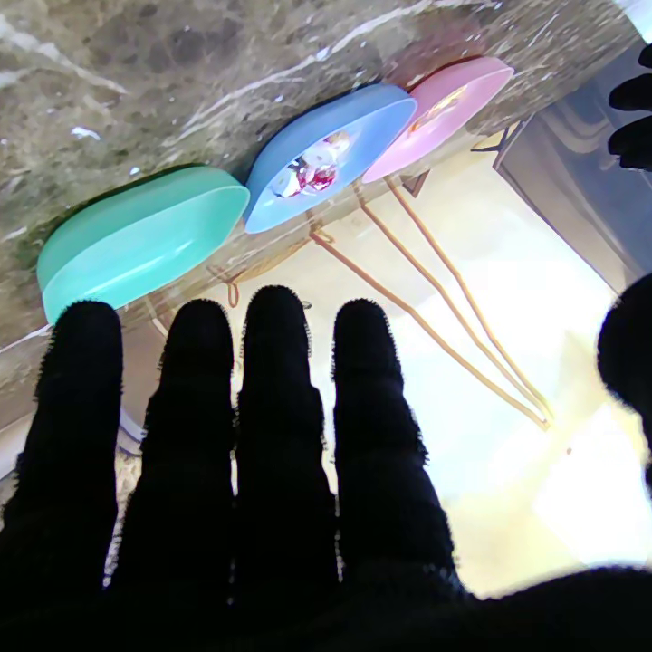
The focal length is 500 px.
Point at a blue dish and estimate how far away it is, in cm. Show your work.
Position in the image: (311, 135)
Opposite edges: (249, 196), (412, 97)
Apparent size = √((412 − 249)² + (196 − 97)²) = 191 px
True size ≈ 12.2 cm
Distance = focal length × true size / apparent size = 500 × 12.2 / 191 = 31.9 cm
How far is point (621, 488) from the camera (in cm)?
77.8
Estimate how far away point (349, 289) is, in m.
0.75
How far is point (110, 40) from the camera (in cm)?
15.7
